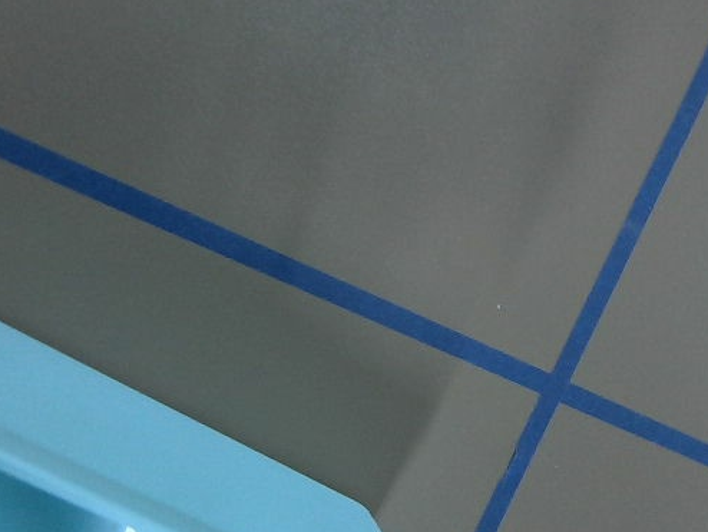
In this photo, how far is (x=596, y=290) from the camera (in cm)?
29.0

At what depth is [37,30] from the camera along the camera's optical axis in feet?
0.781

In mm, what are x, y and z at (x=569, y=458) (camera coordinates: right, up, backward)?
(99, -88, -299)

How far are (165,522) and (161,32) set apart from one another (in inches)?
6.70

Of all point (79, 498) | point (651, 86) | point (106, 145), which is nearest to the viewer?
point (79, 498)

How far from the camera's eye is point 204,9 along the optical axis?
0.809ft

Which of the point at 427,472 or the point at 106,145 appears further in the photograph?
the point at 427,472

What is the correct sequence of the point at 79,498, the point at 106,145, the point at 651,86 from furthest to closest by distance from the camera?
the point at 651,86 → the point at 106,145 → the point at 79,498

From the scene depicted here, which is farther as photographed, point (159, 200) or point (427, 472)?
point (427, 472)

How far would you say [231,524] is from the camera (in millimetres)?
189

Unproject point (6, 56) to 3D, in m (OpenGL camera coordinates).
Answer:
(-0.122, 0.074, -0.238)

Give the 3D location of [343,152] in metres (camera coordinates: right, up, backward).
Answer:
(-0.004, 0.045, -0.262)

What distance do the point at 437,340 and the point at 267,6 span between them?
5.87 inches

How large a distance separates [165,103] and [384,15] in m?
0.091

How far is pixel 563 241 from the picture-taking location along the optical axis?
0.284 meters

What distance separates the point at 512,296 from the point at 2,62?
21.5 cm

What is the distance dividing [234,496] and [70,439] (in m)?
0.054

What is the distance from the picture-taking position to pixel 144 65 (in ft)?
0.806

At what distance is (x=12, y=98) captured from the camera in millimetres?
240

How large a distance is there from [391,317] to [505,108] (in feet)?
0.323

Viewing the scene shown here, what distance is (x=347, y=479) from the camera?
282 millimetres

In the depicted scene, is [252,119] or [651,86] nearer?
[252,119]

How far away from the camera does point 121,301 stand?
256 mm
